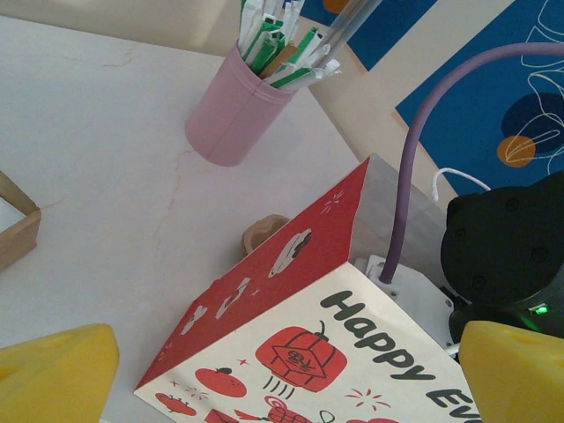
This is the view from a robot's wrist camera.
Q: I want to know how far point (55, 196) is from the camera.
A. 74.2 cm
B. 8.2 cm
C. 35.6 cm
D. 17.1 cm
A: C
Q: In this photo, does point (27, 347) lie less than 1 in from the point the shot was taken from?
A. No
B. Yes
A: A
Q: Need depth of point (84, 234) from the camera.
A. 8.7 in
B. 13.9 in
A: B
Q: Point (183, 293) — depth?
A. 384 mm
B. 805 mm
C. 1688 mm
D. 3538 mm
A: A
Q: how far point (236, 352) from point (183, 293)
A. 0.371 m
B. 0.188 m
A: B
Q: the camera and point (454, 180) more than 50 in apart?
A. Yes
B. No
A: B
